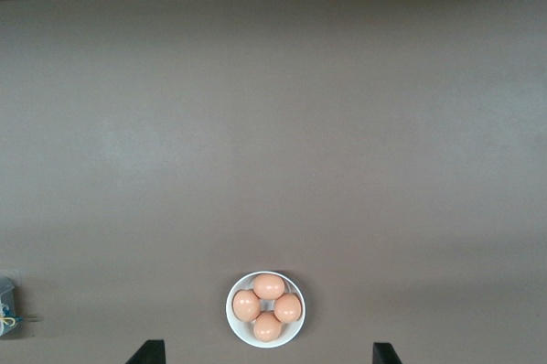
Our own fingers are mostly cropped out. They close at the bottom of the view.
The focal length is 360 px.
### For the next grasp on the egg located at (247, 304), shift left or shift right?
The egg located at (247, 304)? left.

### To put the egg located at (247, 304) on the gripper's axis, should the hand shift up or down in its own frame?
It's down.

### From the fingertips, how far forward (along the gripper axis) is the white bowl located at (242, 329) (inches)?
Close to 14.4 inches.

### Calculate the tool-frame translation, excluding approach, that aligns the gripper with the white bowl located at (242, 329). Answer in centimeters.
Move 6.6 centimeters left and 15.1 centimeters down.

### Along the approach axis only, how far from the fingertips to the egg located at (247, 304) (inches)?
Approx. 14.1 inches.

